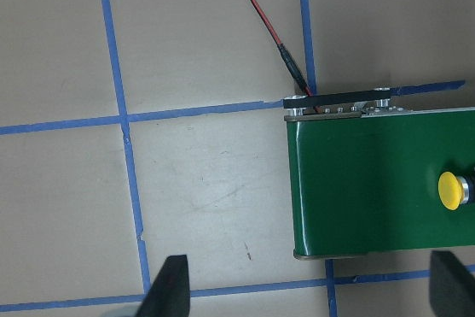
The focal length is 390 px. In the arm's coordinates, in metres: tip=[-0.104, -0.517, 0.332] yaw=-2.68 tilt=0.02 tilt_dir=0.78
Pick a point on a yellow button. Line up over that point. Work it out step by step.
Yellow button: pixel (449, 186)
Going straight down, the gripper lands at: (291, 144)
Offset right in the picture ≈ 0.166 m
Offset up in the picture ≈ -0.043 m
Picture right, in the arm's axes = (cos(yaw), sin(yaw)) = (cos(-2.68), sin(-2.68)) = (-0.895, -0.445)
Picture up, in the arm's axes = (-sin(yaw), cos(yaw)) = (0.445, -0.895)
Move = offset right · picture right + offset up · picture up = 0.166 · (-0.895, -0.445) + (-0.043) · (0.445, -0.895) = (-0.168, -0.035) m
New position = tip + move = (-0.104, -0.517) + (-0.168, -0.035) = (-0.272, -0.552) m
Length of the move = √((-0.168)² + (-0.035)²) = 0.172 m
Lined up before the move (within 0.02 m)? 0.172 ≥ 0.02, so no
